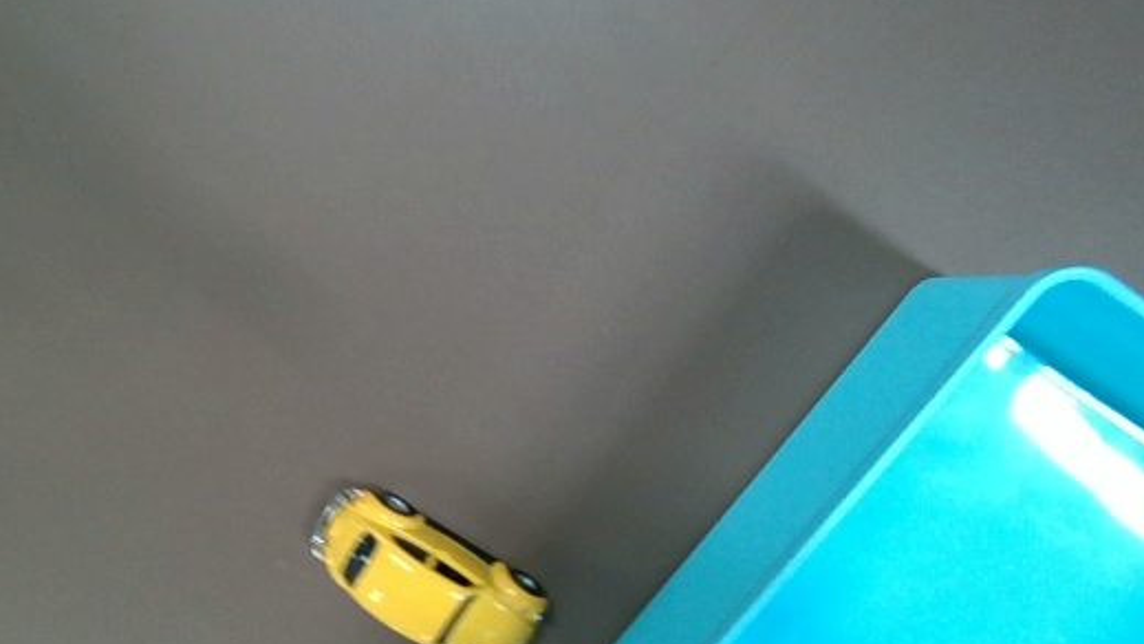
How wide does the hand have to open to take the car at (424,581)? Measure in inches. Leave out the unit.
2.0
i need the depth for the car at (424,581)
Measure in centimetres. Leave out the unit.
37.0
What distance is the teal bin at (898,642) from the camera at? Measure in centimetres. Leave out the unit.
37.9
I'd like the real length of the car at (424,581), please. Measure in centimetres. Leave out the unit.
11.1
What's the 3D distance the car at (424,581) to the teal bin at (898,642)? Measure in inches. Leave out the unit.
8.4
